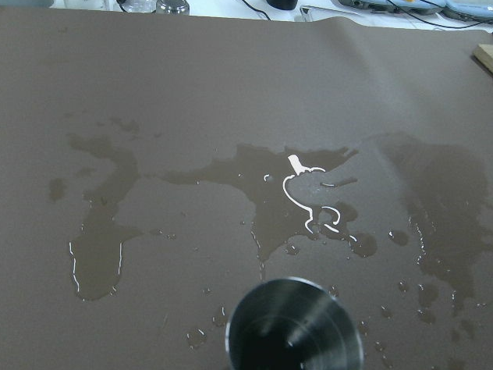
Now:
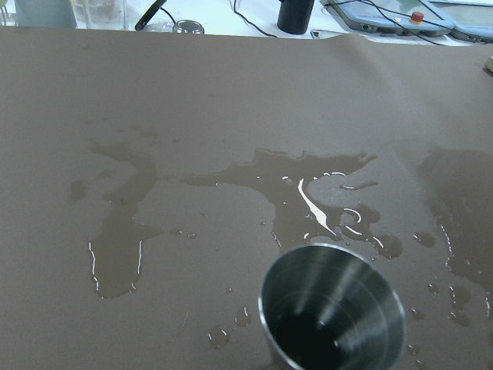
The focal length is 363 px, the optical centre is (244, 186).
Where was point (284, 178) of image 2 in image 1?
[265, 176]
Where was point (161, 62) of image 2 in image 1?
[143, 47]
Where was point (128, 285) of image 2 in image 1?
[108, 287]
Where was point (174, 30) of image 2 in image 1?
[157, 5]
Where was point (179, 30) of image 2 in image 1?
[163, 7]
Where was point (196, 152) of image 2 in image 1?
[177, 147]
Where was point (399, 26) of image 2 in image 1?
[390, 3]
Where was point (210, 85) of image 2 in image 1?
[193, 73]
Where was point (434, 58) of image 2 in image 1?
[422, 44]
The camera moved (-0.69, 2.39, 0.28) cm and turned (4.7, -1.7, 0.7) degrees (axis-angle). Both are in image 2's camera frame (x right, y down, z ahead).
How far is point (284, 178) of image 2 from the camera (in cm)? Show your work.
Same point in image 1: (265, 176)
Lens distortion: small
With the camera's turn undone = (265, 176) rotated by (-4.7, 1.7, -0.7) degrees = (276, 205)
Disparity in y = 205 - 178 = 27 px
Pixels from centre = 205 - 186 = 19 px
Depth = (focal length * move down - pixels from centre * move ahead) / disparity = (363 * 2.39 - 19 * 0.28) / 27 = (867.57 - 5.32) / 27 = 862.25 / 27 = 31.9 cm
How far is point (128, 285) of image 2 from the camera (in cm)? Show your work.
Same point in image 1: (108, 287)
Lens distortion: small
With the camera's turn undone = (108, 287) rotated by (-4.7, 1.7, -0.7) degrees = (118, 320)
Disparity in y = 320 - 285 = 35 px
Pixels from centre = 320 - 186 = 134 px
Depth = (focal length * move down - pixels from centre * move ahead) / disparity = (363 * 2.39 - 134 * 0.28) / 35 = (867.57 - 37.52) / 35 = 830.05 / 35 = 23.7 cm
